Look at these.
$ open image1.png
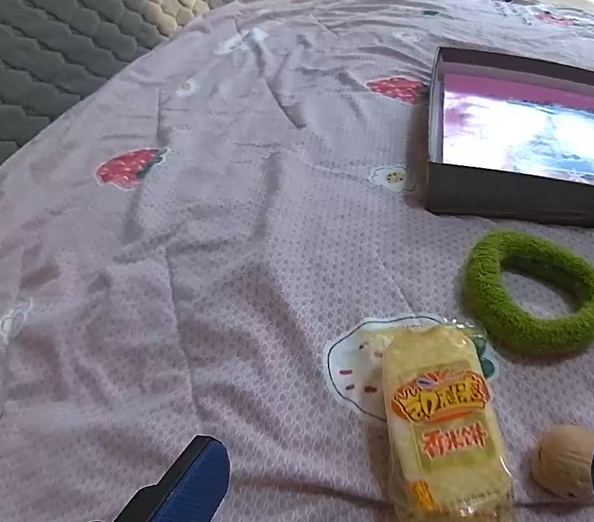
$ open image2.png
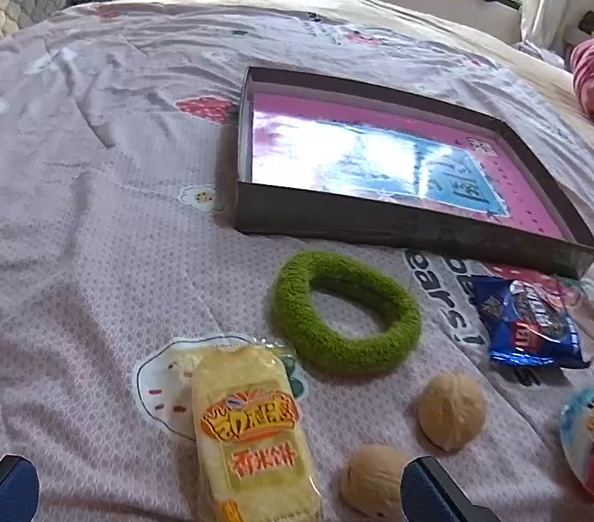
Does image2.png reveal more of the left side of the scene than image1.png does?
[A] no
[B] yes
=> A
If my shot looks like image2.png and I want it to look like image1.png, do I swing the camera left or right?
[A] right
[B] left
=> B
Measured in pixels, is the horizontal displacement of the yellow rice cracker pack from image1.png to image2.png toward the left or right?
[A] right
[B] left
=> B
